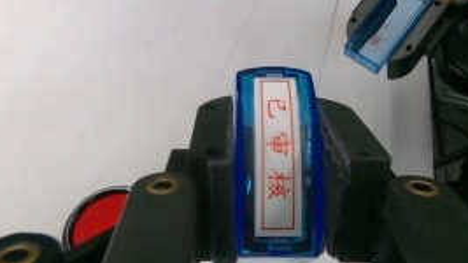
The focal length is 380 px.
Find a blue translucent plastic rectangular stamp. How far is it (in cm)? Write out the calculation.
Position in the image: (386, 27)
Endpoints: (376, 8), (408, 33)
Span in pixels = √((408 − 376)² + (33 − 8)²) = 41 px
Real span ≈ 2.1 cm
Distance = focal length × real span ÷ span in pixels = 380 × 2.1 ÷ 41 = 19.5 cm
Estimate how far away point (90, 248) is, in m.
0.076
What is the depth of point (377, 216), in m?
0.084
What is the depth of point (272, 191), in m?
0.098
